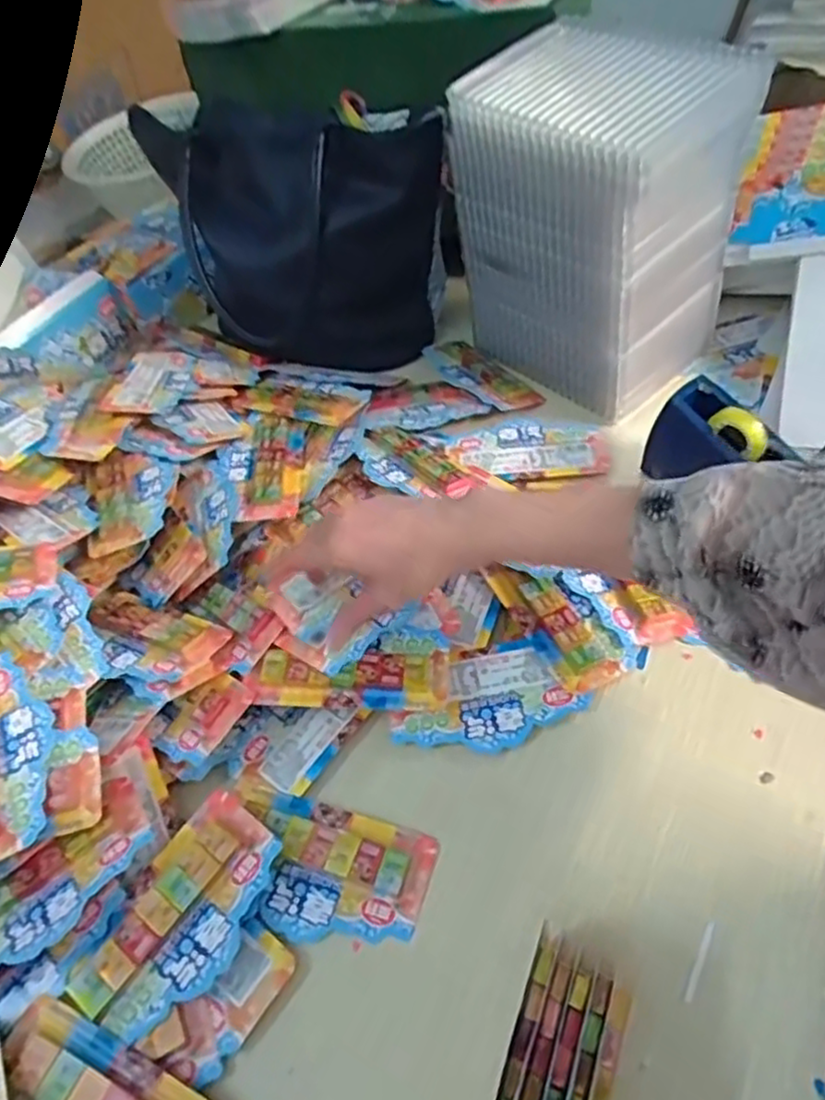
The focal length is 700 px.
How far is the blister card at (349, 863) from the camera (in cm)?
45.0
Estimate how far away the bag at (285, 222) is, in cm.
71.6
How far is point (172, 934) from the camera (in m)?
0.417
